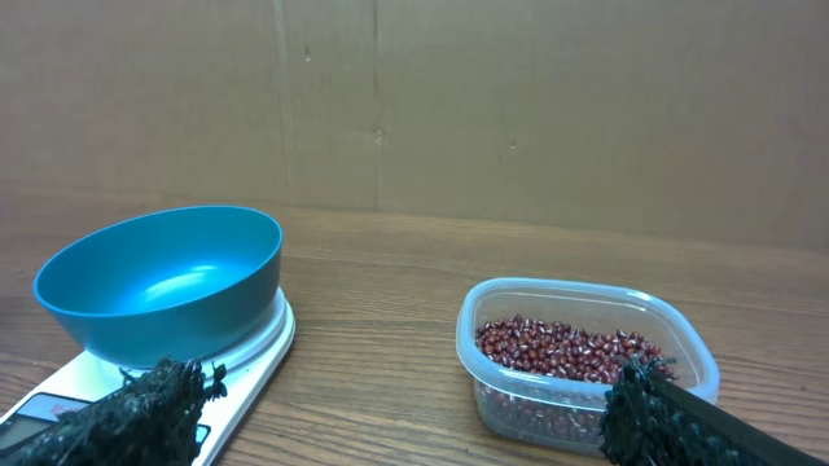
1. What lateral direction in this image must the scale near (87,379) travel to become aligned with the gripper?
right
2. Toward the scale near (87,379), how far does the blue bowl near (157,290) need to go in each camera direction: left/right, up/down, forward/back? (Unit: m)
left: 0.010, down: 0.056 and back: 0.069
